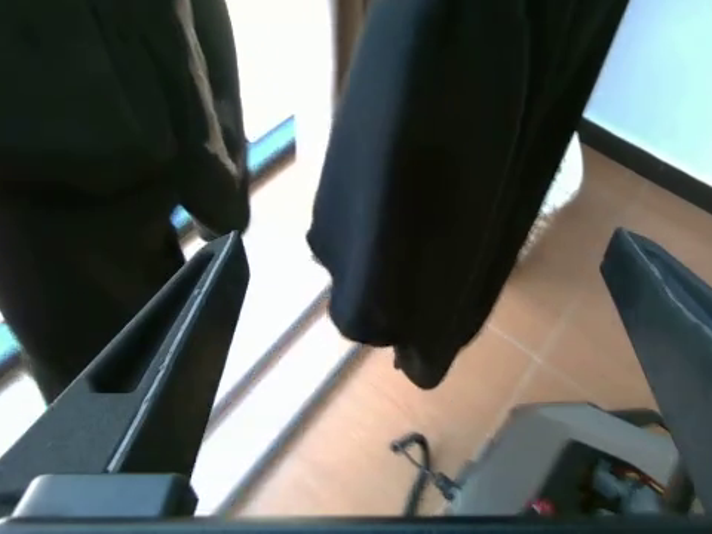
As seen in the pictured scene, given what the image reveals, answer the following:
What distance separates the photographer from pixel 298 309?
1338 millimetres

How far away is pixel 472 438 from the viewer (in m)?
1.132

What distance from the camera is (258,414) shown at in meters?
1.178

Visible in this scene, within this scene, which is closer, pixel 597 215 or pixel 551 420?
pixel 551 420

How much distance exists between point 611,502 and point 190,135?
39.96 inches

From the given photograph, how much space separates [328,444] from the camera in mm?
1136

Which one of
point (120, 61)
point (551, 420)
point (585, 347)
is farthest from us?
point (585, 347)

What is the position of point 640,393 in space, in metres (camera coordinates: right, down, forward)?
(0.737, 0.330, 1.178)

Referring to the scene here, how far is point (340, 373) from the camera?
123.5cm

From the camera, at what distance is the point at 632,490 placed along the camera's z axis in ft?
2.952

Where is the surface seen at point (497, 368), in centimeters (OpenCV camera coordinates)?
(37.3, 26.6, 122.9)

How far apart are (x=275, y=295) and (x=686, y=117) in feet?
4.537

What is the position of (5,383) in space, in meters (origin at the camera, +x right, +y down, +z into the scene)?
(-0.862, 0.288, 1.239)

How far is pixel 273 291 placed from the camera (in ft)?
4.514

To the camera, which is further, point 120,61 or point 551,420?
point 551,420

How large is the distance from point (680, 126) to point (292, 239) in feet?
4.212

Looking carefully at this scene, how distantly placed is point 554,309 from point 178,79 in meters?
1.211

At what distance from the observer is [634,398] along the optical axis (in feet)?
3.846

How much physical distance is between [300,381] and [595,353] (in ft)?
2.588

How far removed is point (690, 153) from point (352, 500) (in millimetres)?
1474

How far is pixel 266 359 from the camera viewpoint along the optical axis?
4.122 feet

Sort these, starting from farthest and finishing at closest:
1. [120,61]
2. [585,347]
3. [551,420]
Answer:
1. [585,347]
2. [551,420]
3. [120,61]

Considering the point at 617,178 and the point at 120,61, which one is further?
the point at 617,178
